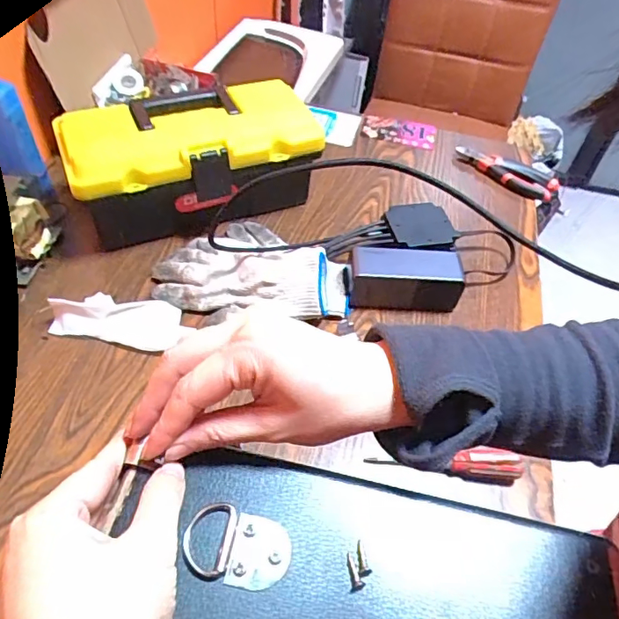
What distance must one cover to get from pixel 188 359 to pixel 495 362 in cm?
14.6

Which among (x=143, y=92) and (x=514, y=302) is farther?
(x=143, y=92)

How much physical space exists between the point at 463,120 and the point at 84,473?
4.642ft

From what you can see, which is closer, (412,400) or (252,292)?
(412,400)

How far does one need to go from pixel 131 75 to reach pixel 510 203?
0.583m

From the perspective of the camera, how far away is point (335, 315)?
574 mm

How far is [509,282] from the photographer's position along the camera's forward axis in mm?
637

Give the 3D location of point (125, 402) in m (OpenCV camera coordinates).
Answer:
(-0.177, 0.089, 0.495)

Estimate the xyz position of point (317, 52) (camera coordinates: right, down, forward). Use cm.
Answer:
(2.0, -60.2, 120.7)

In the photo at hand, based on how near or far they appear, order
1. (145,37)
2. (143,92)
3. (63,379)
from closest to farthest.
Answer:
(63,379) → (143,92) → (145,37)

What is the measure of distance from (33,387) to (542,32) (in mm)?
1289

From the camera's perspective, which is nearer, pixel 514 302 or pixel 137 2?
pixel 514 302

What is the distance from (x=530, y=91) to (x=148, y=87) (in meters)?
1.364

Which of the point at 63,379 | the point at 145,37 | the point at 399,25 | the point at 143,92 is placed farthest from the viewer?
the point at 399,25

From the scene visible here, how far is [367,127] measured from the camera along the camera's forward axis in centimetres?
82.6

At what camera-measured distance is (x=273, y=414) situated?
232 mm

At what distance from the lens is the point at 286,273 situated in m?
0.572

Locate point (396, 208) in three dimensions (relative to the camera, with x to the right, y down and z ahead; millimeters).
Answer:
(109, -125, 641)

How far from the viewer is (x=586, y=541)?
24.6cm

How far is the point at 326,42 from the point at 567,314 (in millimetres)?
872

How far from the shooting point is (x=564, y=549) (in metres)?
0.242

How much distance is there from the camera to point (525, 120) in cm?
163.1

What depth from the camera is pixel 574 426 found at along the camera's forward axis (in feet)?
0.851
